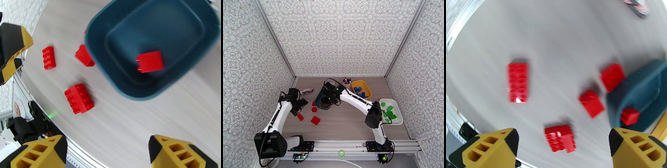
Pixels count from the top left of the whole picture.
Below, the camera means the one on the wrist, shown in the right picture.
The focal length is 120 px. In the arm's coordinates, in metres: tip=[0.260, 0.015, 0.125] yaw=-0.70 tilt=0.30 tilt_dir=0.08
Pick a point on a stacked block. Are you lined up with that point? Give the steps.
Stacked block: at (560, 138)
Spot straight below the gripper: (546, 90)
Error right in the picture ≈ 0.022 m
Error up in the picture ≈ -0.096 m
Picture right, in the arm's axes = (cos(yaw), sin(yaw)) = (cos(-0.70), sin(-0.70)) = (0.765, -0.644)
Picture up, in the arm's axes = (-sin(yaw), cos(yaw)) = (0.644, 0.765)
Move = error right · picture right + error up · picture up = 0.022 · (0.765, -0.644) + (-0.096) · (0.644, 0.765) = (-0.045, -0.088) m
Target = tip + move = (0.260, 0.015) + (-0.045, -0.088) = (0.215, -0.073) m
Distance to move = √((-0.045)² + (-0.088)²) = 0.099 m
Lined up (within 0.02 m)? 0.099 ≥ 0.02, so no
